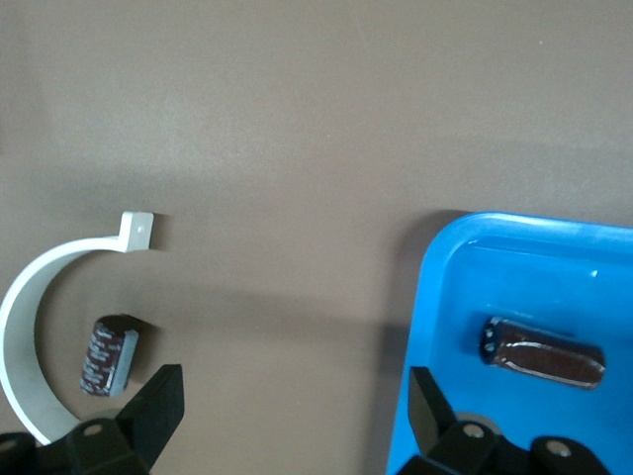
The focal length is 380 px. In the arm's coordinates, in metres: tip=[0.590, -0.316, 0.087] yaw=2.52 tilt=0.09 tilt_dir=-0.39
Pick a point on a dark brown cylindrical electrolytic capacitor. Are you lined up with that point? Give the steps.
Dark brown cylindrical electrolytic capacitor: at (515, 346)
Going straight down, the gripper lands at: (316, 319)
Gap right in the picture ≈ 0.118 m
Gap up in the picture ≈ -0.007 m
Picture right, in the arm's axes = (cos(yaw), sin(yaw)) = (cos(2.52), sin(2.52)) = (-0.813, 0.582)
Picture up, in the arm's axes = (-sin(yaw), cos(yaw)) = (-0.582, -0.813)
Move = gap right × picture right + gap up × picture up = 0.118 × (-0.813, 0.582) + (-0.007) × (-0.582, -0.813) = (-0.092, 0.074) m
New position = tip + move = (0.590, -0.316) + (-0.092, 0.074) = (0.498, -0.242) m
Length of the move = √((-0.092)² + 0.074²) = 0.118 m
Lined up (within 0.02 m)? 0.118 ≥ 0.02, so no
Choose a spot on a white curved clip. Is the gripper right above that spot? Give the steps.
White curved clip: at (46, 420)
Going straight down, the gripper lands at: (316, 319)
Gap right in the picture ≈ -0.192 m
Gap up in the picture ≈ -0.071 m
Picture right, in the arm's axes = (cos(yaw), sin(yaw)) = (cos(2.52), sin(2.52)) = (-0.813, 0.582)
Picture up, in the arm's axes = (-sin(yaw), cos(yaw)) = (-0.582, -0.813)
Move = gap right × picture right + gap up × picture up = -0.192 × (-0.813, 0.582) + (-0.071) × (-0.582, -0.813) = (0.197, -0.054) m
New position = tip + move = (0.590, -0.316) + (0.197, -0.054) = (0.787, -0.370) m
Length of the move = √(0.197² + (-0.054)²) = 0.204 m
Lined up (within 0.02 m)? 0.204 ≥ 0.02, so no
